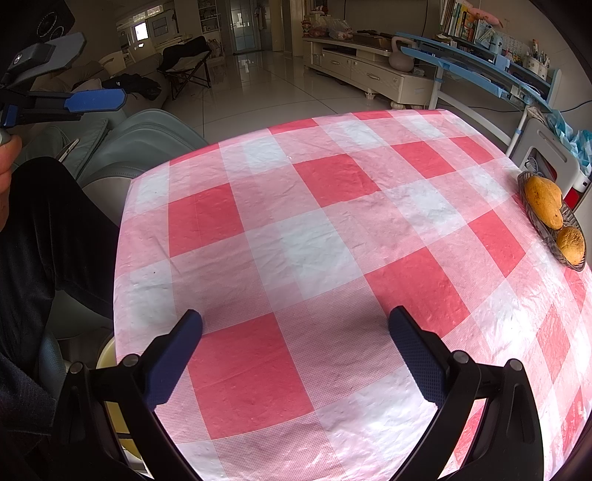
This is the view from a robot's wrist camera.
Of the surface at (250, 229) and the surface at (148, 171), which one is farther from the camera?
surface at (148, 171)
Give me the range from the camera to the surface at (436, 337). (in cm) Round it.
7
I'm checking: the surface at (208, 281) further than 27 centimeters from the camera?
No
Which is farther out, the surface at (231, 161) or the surface at (287, 278)?
surface at (231, 161)
Work out how far the surface at (132, 94) is from the camera's viewpoint. (in cm) Round it.
106
